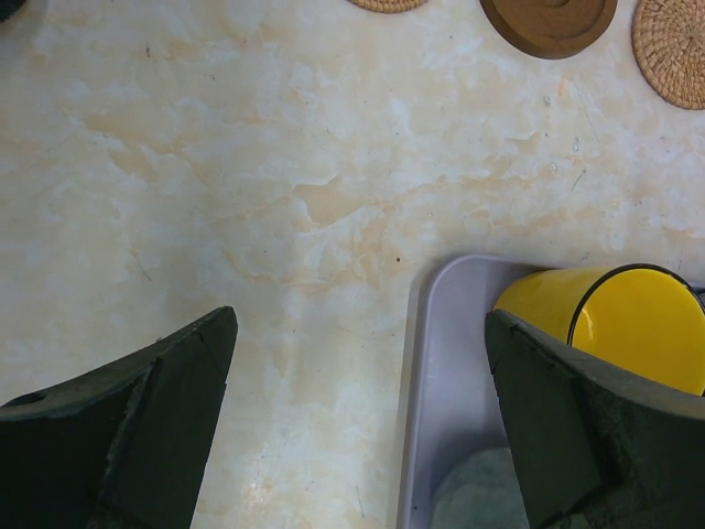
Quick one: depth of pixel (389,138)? approximately 27.9 centimetres
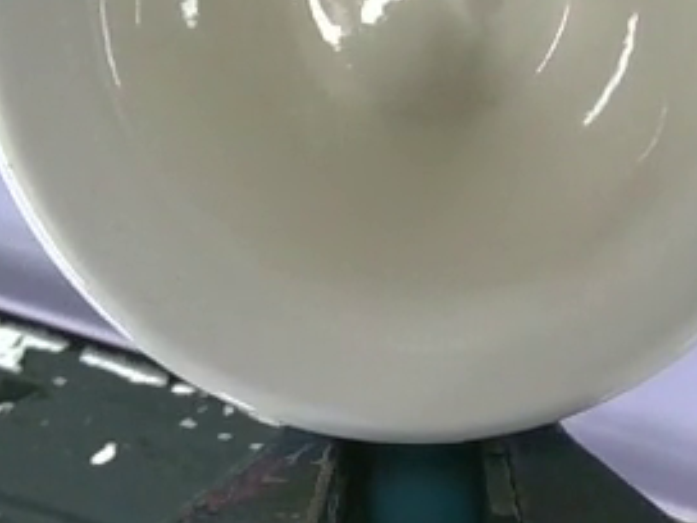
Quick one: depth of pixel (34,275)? approximately 22.5 centimetres
